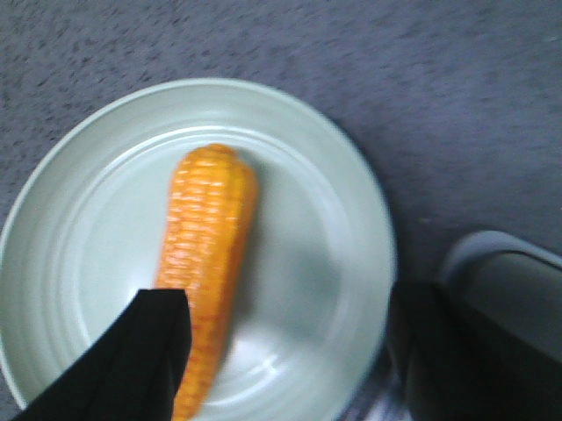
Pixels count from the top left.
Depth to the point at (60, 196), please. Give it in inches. ~9.4 in
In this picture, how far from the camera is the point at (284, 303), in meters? ~0.219 m
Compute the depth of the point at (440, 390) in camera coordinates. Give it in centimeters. ~7.3 cm
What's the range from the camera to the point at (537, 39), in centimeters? ~24.6 cm
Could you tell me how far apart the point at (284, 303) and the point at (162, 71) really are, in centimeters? ~14.6 cm
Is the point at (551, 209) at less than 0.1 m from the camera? nope
